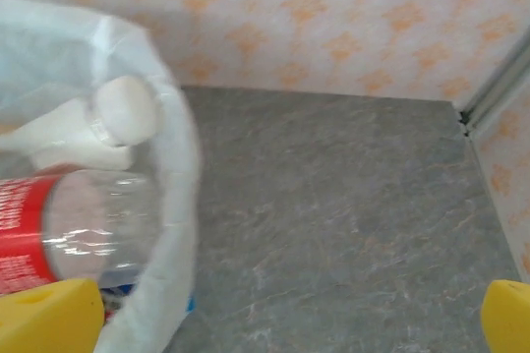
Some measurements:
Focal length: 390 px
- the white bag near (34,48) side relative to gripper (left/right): Left.
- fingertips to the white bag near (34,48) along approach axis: 7.7 in.
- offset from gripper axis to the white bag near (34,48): Left by 6.9 in, up by 0.9 in.
